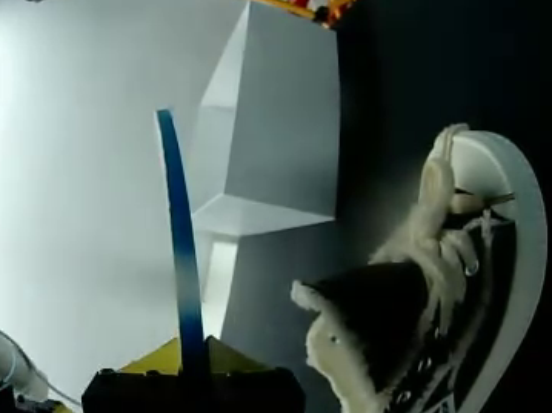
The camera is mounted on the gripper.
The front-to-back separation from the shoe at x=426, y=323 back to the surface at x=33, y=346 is 101.7 cm.
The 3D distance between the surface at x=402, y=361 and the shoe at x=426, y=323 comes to 2.2 cm.
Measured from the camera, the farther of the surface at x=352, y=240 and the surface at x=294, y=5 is the surface at x=294, y=5.
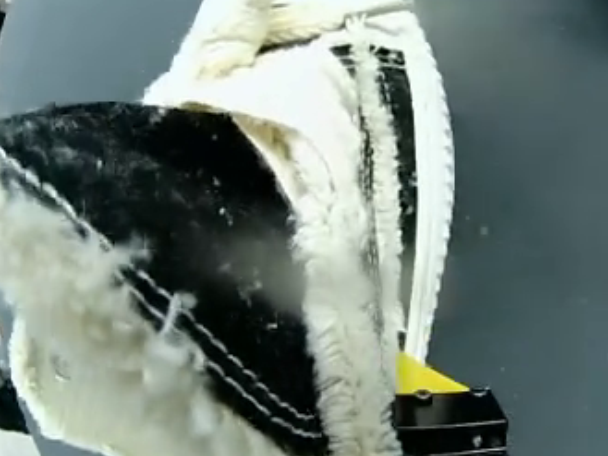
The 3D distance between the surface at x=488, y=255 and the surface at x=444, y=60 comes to 8.7 cm.
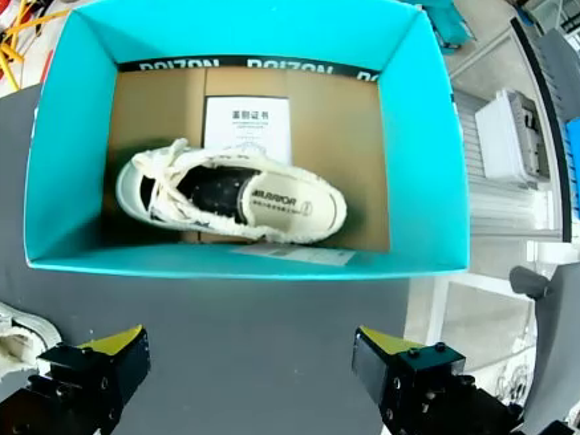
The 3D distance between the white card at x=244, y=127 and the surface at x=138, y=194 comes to 16.0 cm.
